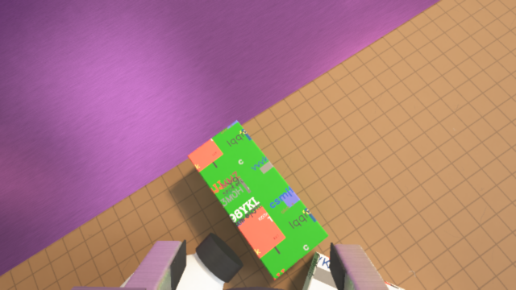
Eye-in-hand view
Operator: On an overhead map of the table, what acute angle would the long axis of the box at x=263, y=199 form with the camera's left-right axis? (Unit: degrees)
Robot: 53°
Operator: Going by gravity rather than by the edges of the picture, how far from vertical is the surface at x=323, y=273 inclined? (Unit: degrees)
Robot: 90°
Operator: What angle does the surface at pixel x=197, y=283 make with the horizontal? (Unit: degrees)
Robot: 34°
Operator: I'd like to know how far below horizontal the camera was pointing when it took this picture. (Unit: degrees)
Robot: 73°
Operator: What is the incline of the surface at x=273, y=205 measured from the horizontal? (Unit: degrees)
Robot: 0°
